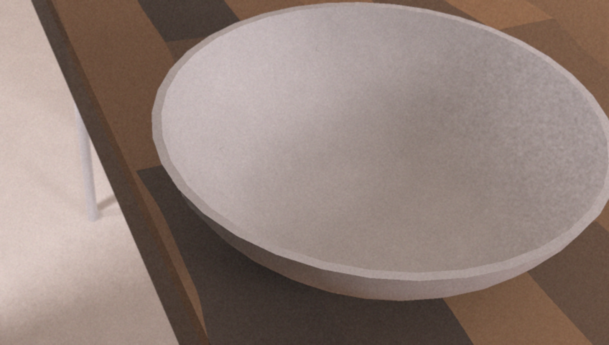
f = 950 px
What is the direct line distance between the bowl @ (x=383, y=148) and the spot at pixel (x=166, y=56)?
~10.7cm
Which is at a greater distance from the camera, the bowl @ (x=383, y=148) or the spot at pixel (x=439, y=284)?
the bowl @ (x=383, y=148)
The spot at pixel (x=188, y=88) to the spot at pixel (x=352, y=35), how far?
~7.4cm
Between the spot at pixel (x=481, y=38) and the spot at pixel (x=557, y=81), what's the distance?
~3.6cm
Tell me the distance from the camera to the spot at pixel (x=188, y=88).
~32.3cm
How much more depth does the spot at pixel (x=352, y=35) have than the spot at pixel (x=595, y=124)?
~5.2cm
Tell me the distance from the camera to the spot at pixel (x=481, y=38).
~35.2cm
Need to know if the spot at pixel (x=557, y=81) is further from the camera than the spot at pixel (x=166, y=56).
no
